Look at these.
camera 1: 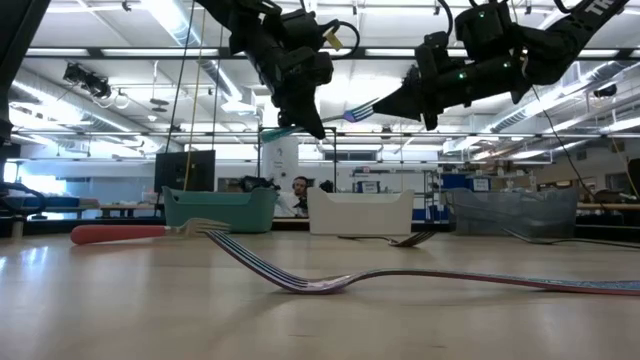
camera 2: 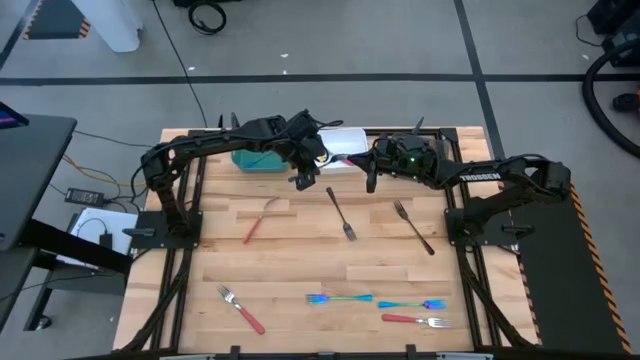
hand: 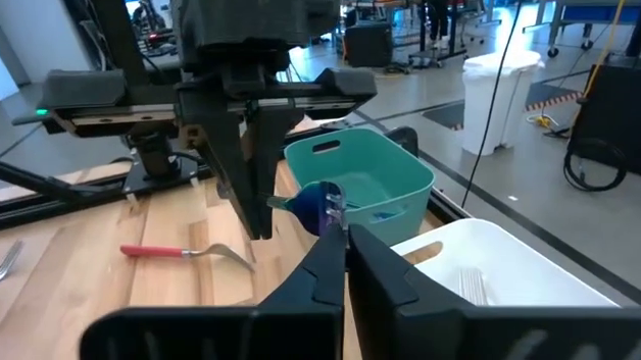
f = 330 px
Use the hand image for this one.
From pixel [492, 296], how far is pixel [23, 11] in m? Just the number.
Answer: 6.31
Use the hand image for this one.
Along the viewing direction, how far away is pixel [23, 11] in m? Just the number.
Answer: 4.41
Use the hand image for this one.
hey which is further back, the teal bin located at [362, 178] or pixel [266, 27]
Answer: teal bin located at [362, 178]
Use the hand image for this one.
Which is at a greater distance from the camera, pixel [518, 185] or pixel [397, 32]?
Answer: pixel [397, 32]
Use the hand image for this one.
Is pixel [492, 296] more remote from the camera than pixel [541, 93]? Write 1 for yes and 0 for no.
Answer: 0
